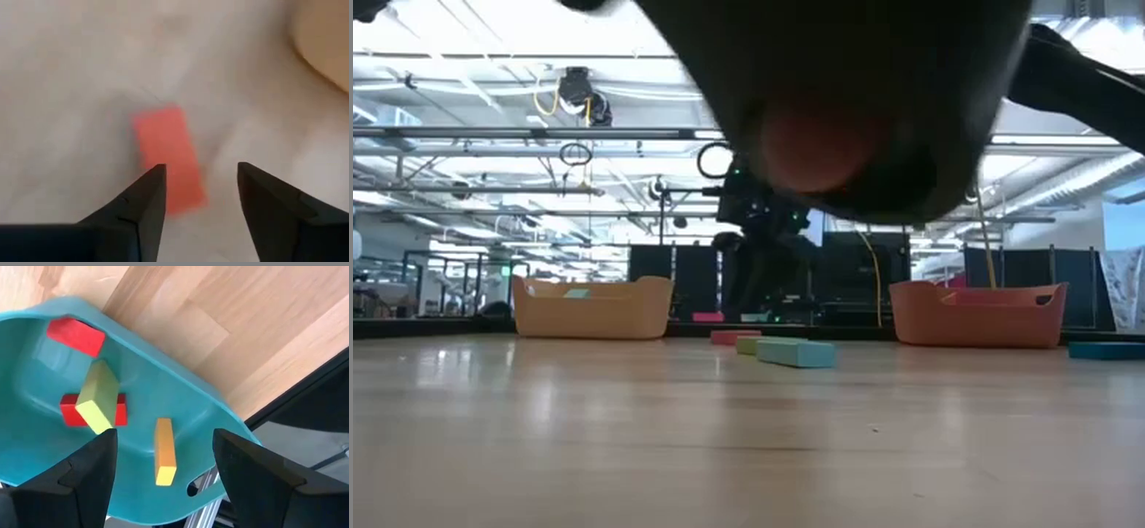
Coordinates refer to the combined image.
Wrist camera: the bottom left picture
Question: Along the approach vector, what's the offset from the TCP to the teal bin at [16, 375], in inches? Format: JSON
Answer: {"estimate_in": 4.3}

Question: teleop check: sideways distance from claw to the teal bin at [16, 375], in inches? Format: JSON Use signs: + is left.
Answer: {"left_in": 4.8}

